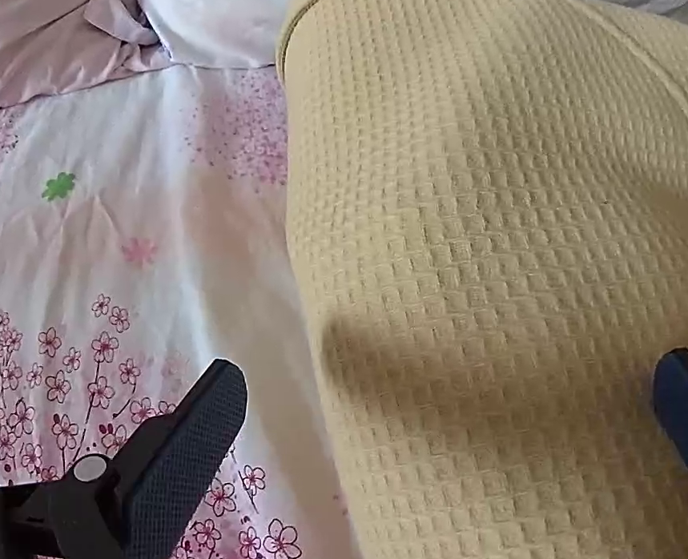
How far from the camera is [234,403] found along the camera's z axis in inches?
4.36

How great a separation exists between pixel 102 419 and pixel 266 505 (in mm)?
81

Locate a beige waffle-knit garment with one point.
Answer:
(518, 259)

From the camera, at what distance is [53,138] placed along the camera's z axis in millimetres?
287

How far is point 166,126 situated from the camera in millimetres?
299

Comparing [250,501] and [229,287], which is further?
[229,287]

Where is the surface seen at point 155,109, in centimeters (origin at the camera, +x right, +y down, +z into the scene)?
(-13.4, -11.0, 30.9)

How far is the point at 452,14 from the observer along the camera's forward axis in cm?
17.1

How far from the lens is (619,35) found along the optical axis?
161mm

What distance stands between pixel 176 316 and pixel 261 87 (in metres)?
0.185

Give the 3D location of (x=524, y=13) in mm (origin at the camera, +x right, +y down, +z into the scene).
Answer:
(67, -104, 164)

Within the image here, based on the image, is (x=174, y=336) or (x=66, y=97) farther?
(x=66, y=97)

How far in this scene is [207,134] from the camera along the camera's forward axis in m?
0.298

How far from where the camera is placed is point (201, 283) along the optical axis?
239 millimetres

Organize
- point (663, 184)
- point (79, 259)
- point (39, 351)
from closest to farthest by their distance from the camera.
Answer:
point (663, 184)
point (39, 351)
point (79, 259)

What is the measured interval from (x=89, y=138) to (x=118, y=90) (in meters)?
0.052

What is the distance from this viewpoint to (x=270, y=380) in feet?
0.703

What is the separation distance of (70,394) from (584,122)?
0.784 ft
